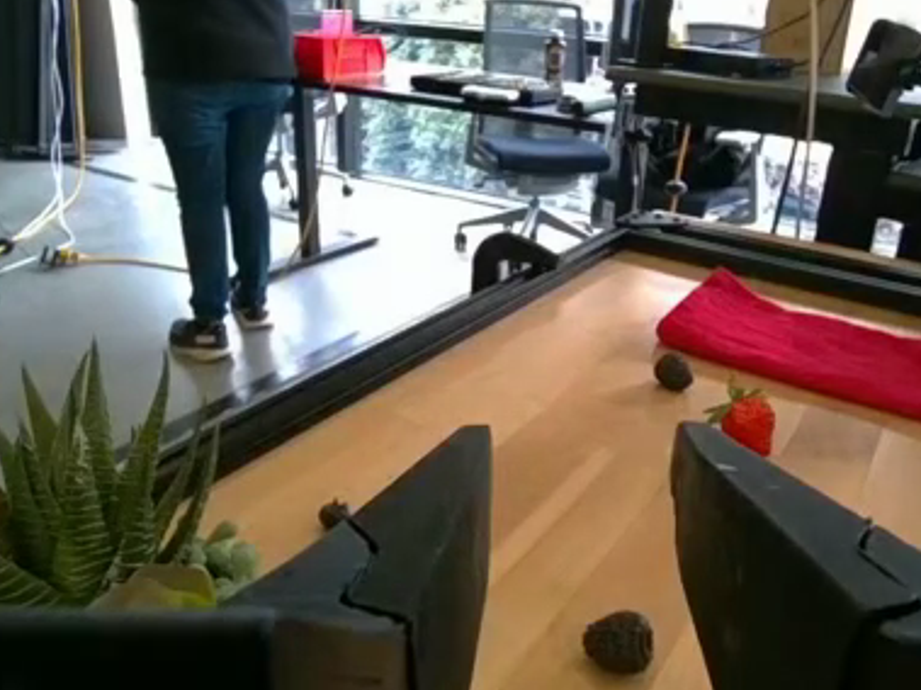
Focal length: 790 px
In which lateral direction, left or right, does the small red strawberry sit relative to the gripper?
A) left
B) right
B) right

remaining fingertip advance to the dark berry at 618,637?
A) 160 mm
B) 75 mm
A) 160 mm

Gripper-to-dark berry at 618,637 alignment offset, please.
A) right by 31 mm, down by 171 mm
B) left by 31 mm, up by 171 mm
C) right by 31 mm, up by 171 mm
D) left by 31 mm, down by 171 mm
A) right by 31 mm, down by 171 mm

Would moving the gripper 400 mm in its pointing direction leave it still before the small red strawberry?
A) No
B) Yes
A) No

